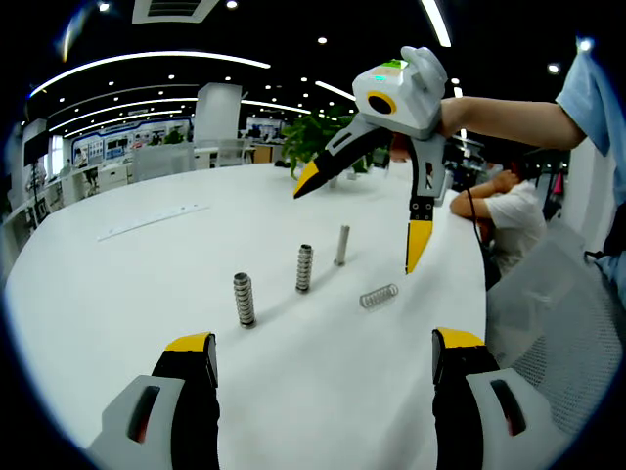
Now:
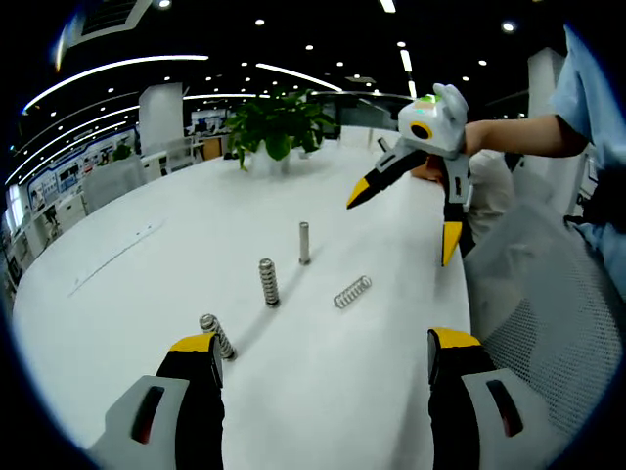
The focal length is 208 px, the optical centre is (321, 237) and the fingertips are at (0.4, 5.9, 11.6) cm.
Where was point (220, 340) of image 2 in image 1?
[247, 302]
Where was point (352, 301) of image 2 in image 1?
[376, 304]
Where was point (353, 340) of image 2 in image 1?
[372, 337]
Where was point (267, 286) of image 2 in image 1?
[302, 270]
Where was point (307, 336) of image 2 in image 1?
[329, 324]
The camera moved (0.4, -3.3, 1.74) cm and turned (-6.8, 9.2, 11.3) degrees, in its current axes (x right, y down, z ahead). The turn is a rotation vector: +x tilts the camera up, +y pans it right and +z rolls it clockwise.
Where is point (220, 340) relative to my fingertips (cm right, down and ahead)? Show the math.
Match in image 1: (247, 302)
Lens distortion: too large to triangulate
Depth: about 14.2 cm
Right of the camera: about -8.3 cm
Down from the camera: about 8.5 cm
Offset = (right, down, depth) - fingertips = (-8.3, 8.5, 14.2) - (0.4, 5.9, 11.6) = (-8.7, 2.6, 2.6) cm
If I closed now, would that point be between the fingertips? no
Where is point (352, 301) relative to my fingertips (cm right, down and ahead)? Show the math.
Match in image 1: (376, 304)
Lens distortion: small
Without the rotation = (376, 304) rotated by (6.8, -9.2, -11.3) degrees = (349, 268)
Disparity in y = 268 - 301 = -33 px
Pixels from centre = 268 - 237 = 31 px
Depth = (focal length * move down - pixels from centre * move ahead) / disparity = (208 * (-3.3) - 31 * 1.74) / (-33) = (-686.4 - 53.94) / (-33) = -740.34 / (-33) = 22.4 cm
Right of the camera: about 3.5 cm
Down from the camera: about 7.2 cm
Offset = (right, down, depth) - fingertips = (3.5, 7.2, 22.4) - (0.4, 5.9, 11.6) = (3.1, 1.3, 10.8) cm
If I closed now, would that point be between the fingertips? no
